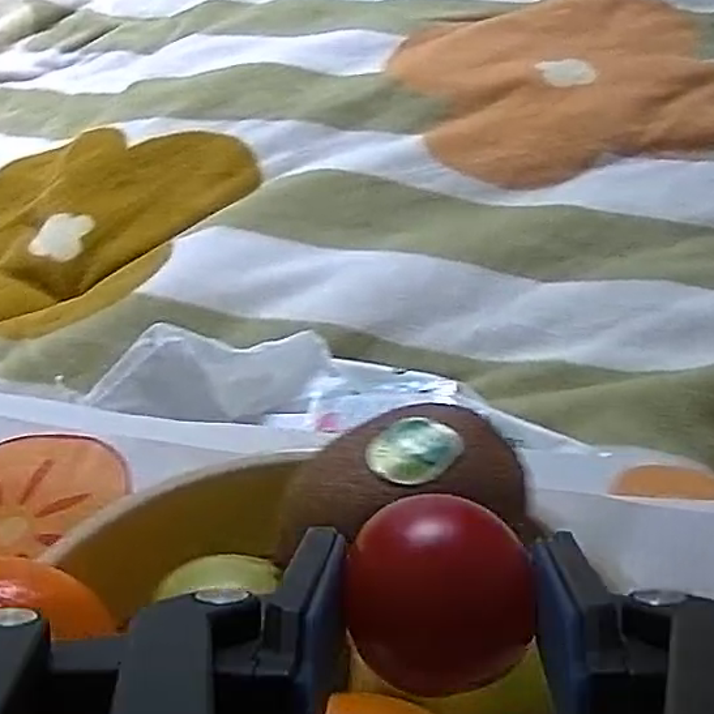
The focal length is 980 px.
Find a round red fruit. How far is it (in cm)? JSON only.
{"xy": [440, 595], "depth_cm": 12.8}
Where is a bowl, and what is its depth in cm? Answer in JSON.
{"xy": [159, 511], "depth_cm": 27.0}
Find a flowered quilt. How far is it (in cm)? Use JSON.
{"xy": [551, 175], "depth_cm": 69.1}
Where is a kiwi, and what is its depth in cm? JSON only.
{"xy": [420, 469], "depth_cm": 22.7}
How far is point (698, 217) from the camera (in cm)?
64.7
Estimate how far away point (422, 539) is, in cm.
13.2
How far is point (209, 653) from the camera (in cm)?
8.7
